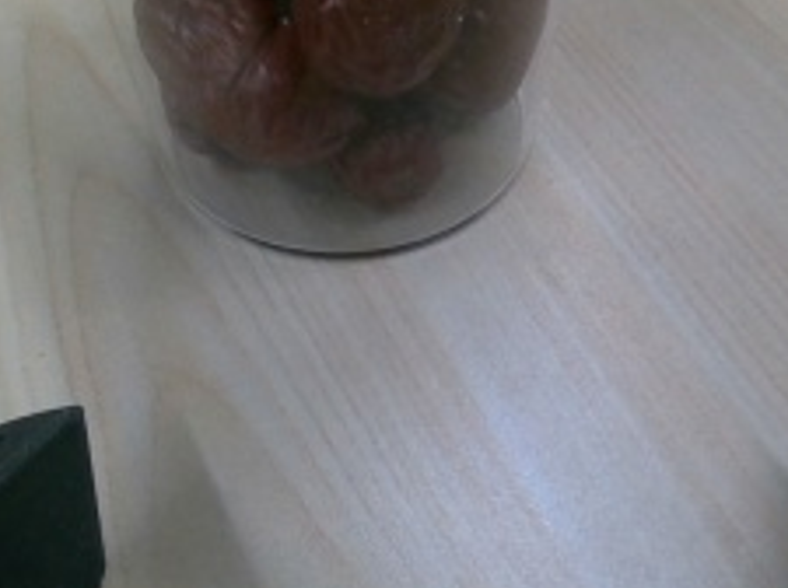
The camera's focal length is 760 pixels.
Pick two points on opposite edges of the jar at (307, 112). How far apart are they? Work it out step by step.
True span ≈ 5.3 cm
Opposite edges: (166, 112), (523, 112)
Span in the image = 523 - 166 = 357 px
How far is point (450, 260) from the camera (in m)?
0.118
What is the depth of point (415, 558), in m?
0.097
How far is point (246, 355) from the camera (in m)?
0.110
